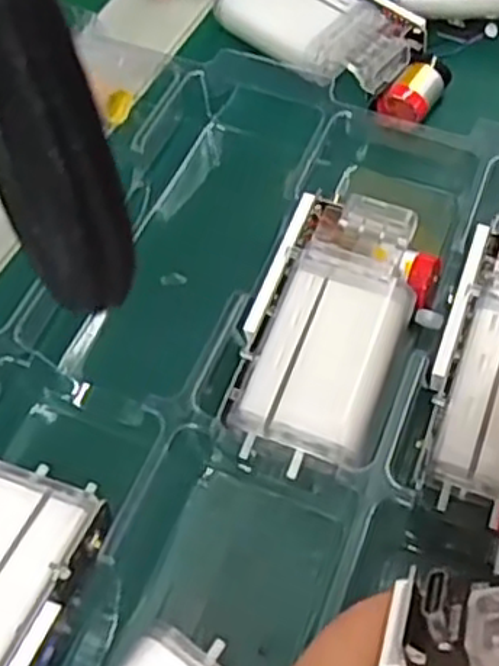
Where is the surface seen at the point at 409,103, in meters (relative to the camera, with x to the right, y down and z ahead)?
(0.059, -0.084, 0.282)

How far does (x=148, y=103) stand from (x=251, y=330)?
11.8cm

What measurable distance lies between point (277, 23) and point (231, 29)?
23 mm

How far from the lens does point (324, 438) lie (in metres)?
0.225

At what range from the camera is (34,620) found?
208 mm

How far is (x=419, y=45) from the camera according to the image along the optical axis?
0.957 feet

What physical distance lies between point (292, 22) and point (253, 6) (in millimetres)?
19

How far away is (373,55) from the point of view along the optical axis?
0.938ft

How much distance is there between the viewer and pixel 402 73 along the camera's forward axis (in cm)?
29.0

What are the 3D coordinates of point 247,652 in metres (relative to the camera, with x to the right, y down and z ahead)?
(0.001, 0.079, 0.224)

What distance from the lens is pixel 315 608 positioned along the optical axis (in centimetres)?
22.4

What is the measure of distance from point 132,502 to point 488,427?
0.096 metres

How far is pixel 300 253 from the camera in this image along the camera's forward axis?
244mm

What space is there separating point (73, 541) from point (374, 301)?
0.100m

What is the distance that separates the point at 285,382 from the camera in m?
0.230

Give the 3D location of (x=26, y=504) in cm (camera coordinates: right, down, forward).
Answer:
(-5.5, 4.1, 22.4)

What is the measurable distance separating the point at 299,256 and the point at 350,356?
3.5 centimetres

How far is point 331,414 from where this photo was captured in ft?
0.745
